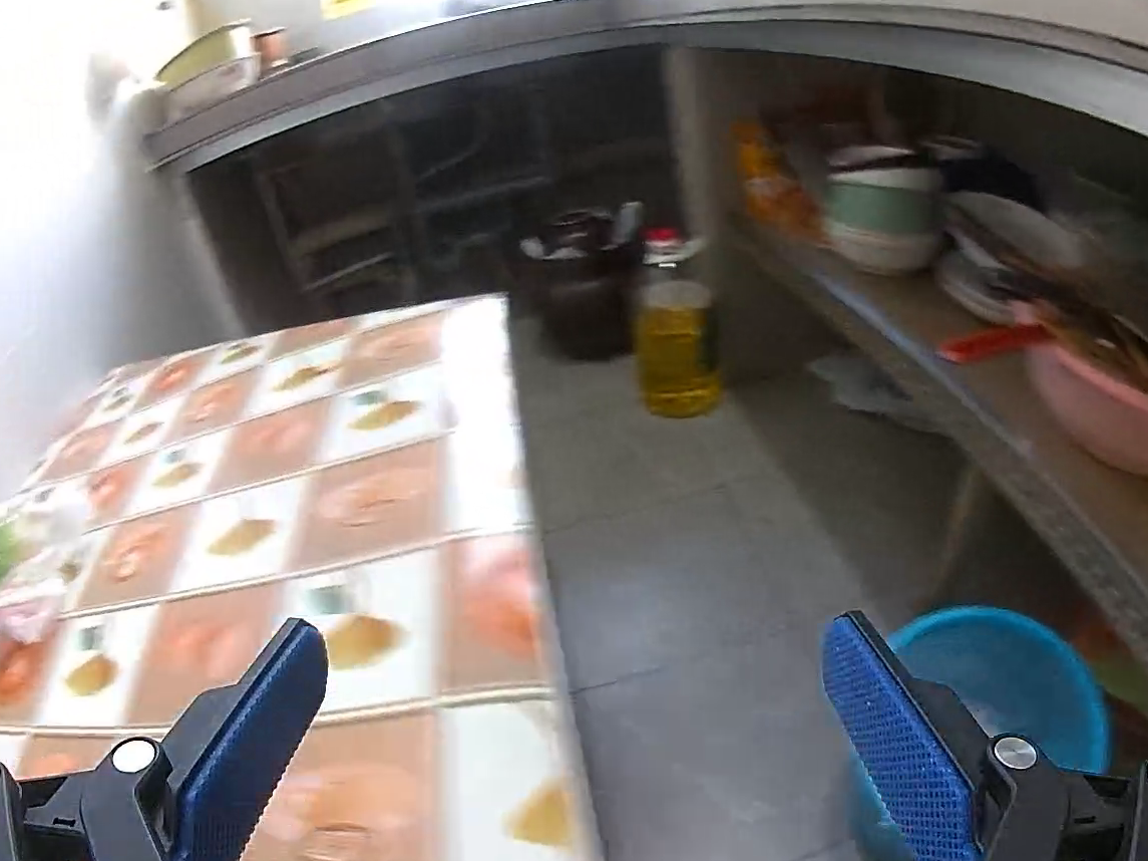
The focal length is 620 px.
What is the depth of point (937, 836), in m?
0.060
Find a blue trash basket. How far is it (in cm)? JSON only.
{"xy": [1013, 690], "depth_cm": 47.3}
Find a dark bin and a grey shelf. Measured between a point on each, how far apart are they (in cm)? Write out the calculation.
Dark bin: at (582, 289), depth: about 125.1 cm
Grey shelf: at (912, 339), depth: about 58.3 cm
Offset in the image plane: about 41.3 cm
Depth offset = 125.1 - 58.3 = 66.8 cm
Straight-line distance = sqrt(offset in the image plane^2 + depth offset^2) = sqrt(41.3^2 + 66.8^2) = 78.5 cm
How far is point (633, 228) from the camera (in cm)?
123.8
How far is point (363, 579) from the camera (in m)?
0.303
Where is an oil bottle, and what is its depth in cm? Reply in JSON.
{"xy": [677, 349], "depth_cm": 109.4}
